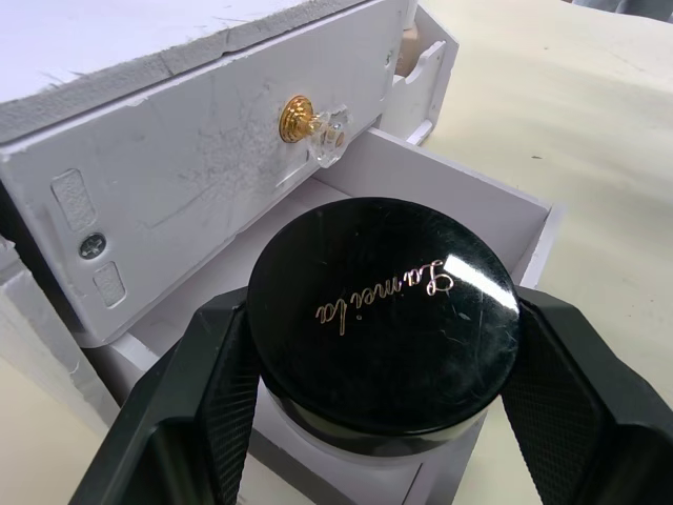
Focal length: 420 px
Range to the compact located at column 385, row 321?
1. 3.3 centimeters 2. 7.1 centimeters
2
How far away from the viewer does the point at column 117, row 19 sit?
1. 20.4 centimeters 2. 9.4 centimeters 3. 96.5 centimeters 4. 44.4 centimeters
2
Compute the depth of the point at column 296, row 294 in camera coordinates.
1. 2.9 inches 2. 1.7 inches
1
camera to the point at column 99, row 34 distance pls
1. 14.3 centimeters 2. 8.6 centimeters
2
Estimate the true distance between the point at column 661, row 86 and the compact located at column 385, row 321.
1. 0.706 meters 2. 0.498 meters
2
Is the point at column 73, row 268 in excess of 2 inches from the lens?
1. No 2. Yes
2
